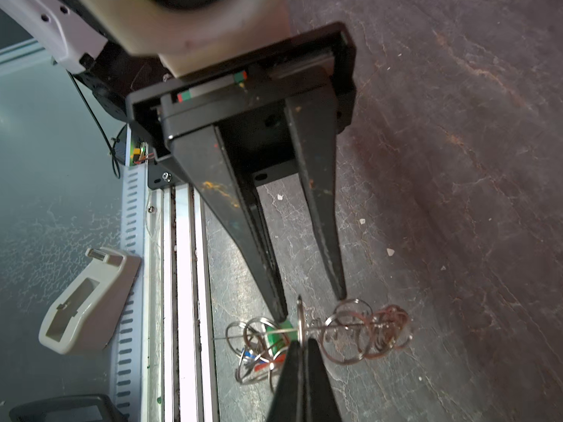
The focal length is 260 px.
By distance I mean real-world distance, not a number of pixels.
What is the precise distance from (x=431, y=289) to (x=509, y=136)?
21.5 centimetres

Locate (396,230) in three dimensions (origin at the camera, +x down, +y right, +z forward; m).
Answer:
(0.023, 0.144, 0.310)

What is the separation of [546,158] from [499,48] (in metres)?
0.17

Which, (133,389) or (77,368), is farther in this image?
(77,368)

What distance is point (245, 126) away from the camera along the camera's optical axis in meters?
0.12

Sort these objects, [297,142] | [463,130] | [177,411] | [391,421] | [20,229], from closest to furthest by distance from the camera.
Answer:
1. [297,142]
2. [391,421]
3. [177,411]
4. [463,130]
5. [20,229]

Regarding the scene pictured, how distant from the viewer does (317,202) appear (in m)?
0.10

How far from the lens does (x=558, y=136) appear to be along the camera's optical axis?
11.73 inches

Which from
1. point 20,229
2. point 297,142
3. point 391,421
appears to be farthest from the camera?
point 20,229

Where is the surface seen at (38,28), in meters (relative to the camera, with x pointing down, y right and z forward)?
(-0.165, -0.233, 0.262)

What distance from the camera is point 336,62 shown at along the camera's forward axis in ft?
0.39

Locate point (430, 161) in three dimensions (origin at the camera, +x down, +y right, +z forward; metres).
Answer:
(-0.061, 0.197, 0.326)

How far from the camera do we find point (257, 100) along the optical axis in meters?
0.11

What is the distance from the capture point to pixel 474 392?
24.5 centimetres

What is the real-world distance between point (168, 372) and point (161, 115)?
12.33 inches

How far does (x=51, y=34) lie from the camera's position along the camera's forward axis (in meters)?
0.27

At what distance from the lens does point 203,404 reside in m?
0.30

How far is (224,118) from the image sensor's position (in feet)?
0.36

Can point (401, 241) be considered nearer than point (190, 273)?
Yes

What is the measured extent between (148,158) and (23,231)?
231 millimetres

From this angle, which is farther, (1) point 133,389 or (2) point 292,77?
(1) point 133,389

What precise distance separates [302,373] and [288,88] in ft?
0.32

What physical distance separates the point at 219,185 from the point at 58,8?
0.975ft
